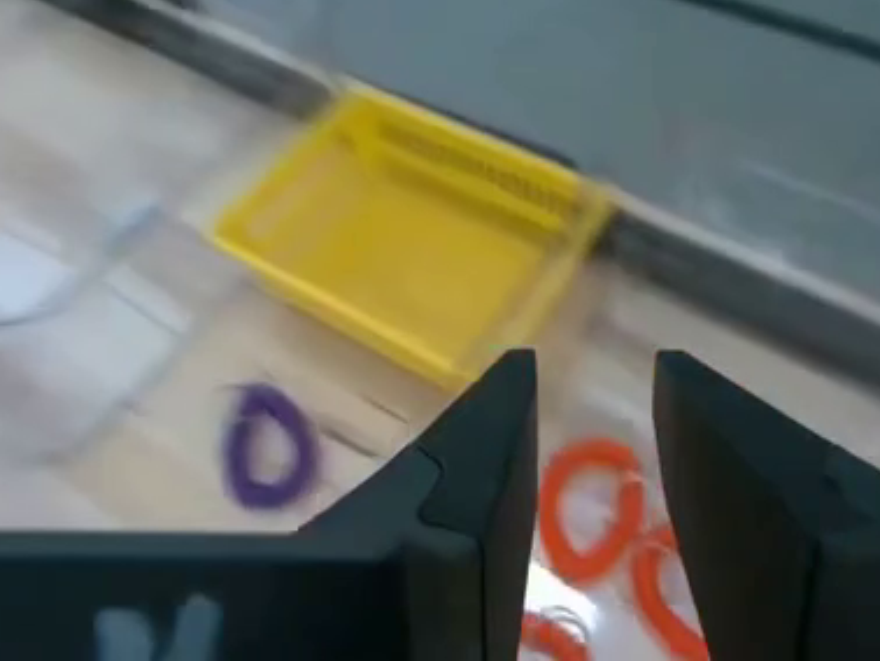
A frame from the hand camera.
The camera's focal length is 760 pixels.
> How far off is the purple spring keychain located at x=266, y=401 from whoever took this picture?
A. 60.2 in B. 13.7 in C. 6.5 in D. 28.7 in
B.
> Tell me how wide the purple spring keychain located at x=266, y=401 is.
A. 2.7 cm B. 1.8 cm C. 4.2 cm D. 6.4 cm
C.
